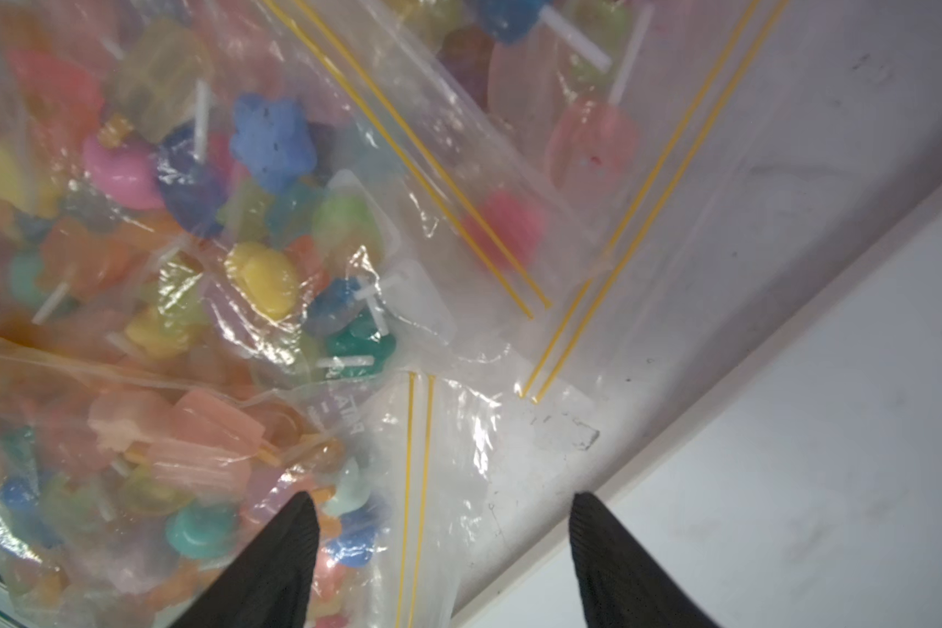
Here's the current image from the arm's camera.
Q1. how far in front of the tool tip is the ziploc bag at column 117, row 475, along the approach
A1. 23 millimetres

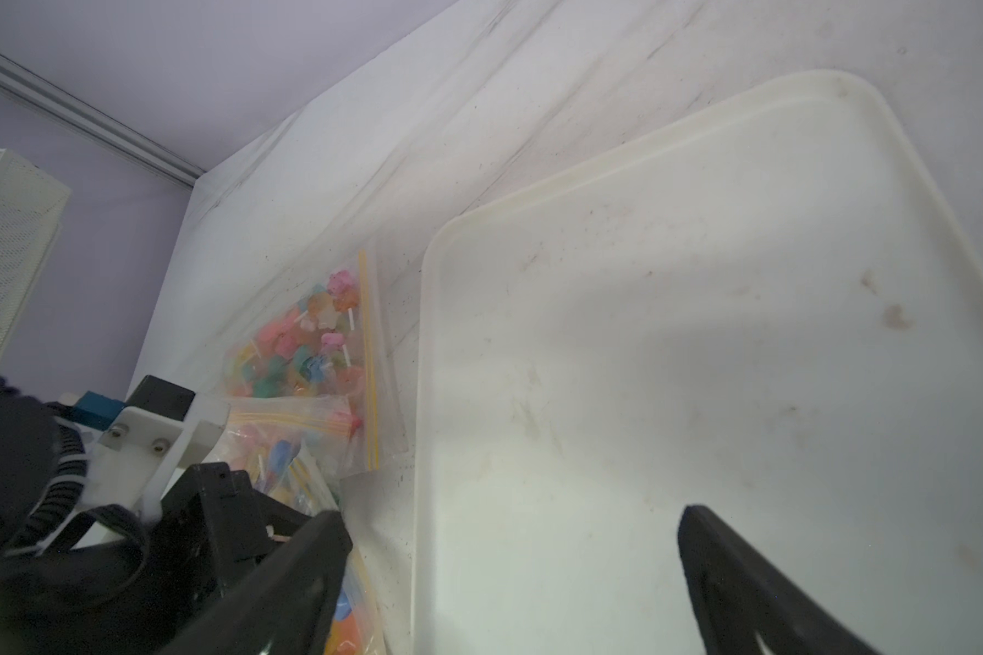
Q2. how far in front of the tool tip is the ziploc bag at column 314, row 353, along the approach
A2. 206 millimetres

